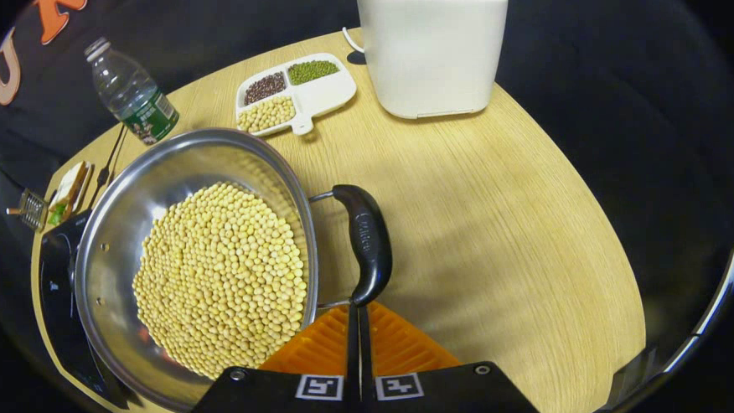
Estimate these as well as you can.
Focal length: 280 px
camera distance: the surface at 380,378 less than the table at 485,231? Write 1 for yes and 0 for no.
1
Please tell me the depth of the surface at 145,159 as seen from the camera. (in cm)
20.2 centimeters
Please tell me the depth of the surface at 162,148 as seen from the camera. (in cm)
20.6 centimeters
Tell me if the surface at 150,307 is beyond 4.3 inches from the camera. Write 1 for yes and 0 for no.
1
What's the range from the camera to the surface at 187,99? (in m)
0.379 meters
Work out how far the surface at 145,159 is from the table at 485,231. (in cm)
33.0 centimeters
